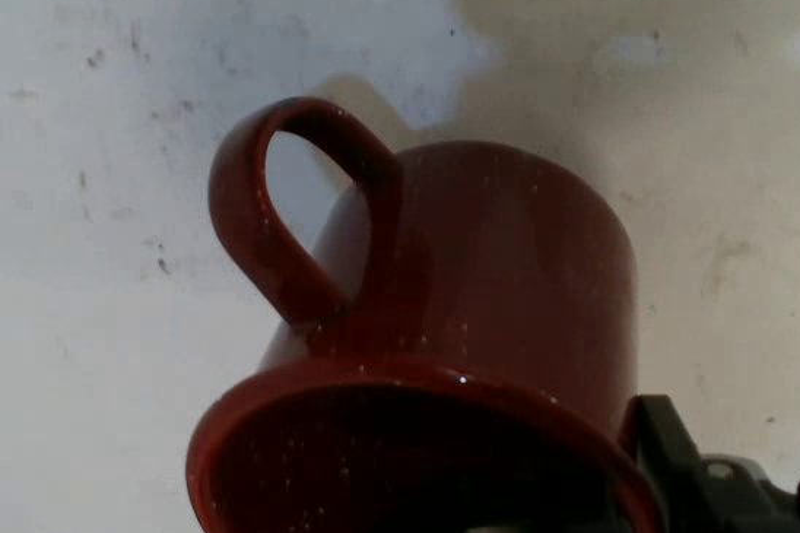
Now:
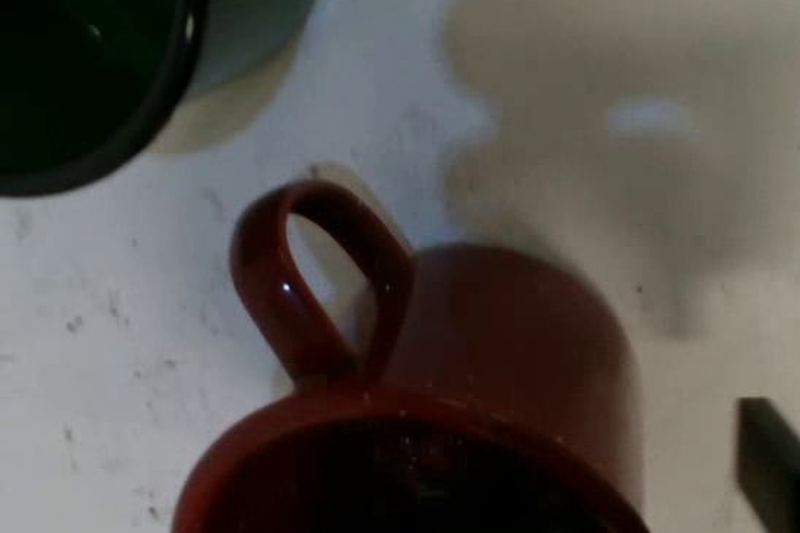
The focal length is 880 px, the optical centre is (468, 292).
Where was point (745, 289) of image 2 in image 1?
[765, 39]
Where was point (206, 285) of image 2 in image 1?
[229, 20]
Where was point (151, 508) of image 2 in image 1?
[160, 260]
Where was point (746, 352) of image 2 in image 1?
[759, 108]
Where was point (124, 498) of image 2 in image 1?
[136, 249]
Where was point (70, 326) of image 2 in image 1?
[90, 61]
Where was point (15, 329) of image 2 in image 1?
[34, 62]
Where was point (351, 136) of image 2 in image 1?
out of view
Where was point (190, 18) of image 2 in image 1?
out of view
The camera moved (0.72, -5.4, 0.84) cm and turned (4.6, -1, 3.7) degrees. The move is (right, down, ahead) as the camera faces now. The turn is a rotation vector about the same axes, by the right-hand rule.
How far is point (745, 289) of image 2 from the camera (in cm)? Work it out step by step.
In image 1: (765, 39)
Lens distortion: small
With the camera's turn undone = (765, 39) rotated by (-4.6, 1, -3.7) degrees = (761, 94)
Shift in y = 94 - 289 = -195 px
Pixels from centre = 94 - 292 = -198 px
Depth = (focal length × move down - pixels from centre × move ahead) / shift = (880 × (-5.4) - (-198) × 0.84) / (-195) = (-4752 - (-166.32)) / (-195) = -4585.68 / (-195) = 23.5 cm
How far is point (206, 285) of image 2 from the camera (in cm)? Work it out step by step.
In image 1: (229, 20)
Lens distortion: small
With the camera's turn undone = (229, 20) rotated by (-4.6, 1, -3.7) degrees = (236, 112)
Shift in y = 112 - 285 = -173 px
Pixels from centre = 112 - 292 = -180 px
Depth = (focal length × move down - pixels from centre × move ahead) / shift = (880 × (-5.4) - (-180) × 0.84) / (-173) = (-4752 - (-151.2)) / (-173) = -4600.8 / (-173) = 26.6 cm
